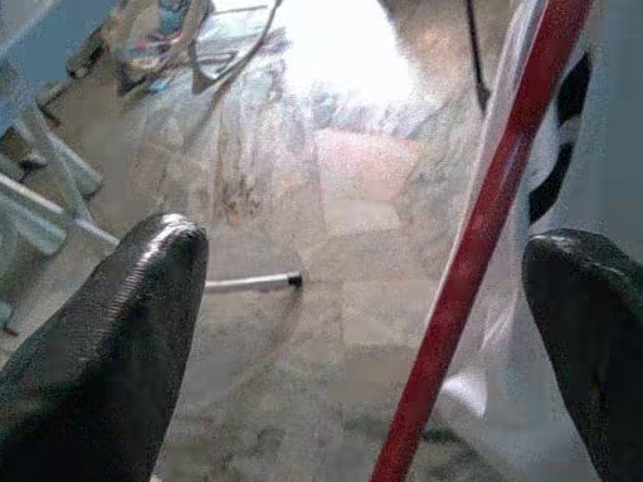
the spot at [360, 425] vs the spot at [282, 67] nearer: the spot at [360, 425]
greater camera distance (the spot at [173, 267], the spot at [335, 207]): the spot at [335, 207]
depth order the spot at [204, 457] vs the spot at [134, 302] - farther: the spot at [204, 457]
